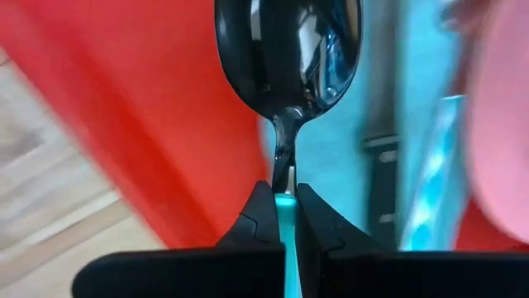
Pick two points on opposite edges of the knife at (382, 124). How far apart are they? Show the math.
True size ≈ 1.7 cm
Edge pixels: (366, 124), (395, 124)
Size in the image = 395 − 366 = 29 px
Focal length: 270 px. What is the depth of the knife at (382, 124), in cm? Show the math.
Depth = focal length × true size / size in the image = 270 × 1.7 / 29 = 15.8 cm
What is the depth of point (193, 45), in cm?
13.1
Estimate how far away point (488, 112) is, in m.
0.15
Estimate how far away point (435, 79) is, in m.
0.14
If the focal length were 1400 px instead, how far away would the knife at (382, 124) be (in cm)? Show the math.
Depth = focal length × true size / size in the image = 1400 × 1.7 / 29 = 82.1 cm
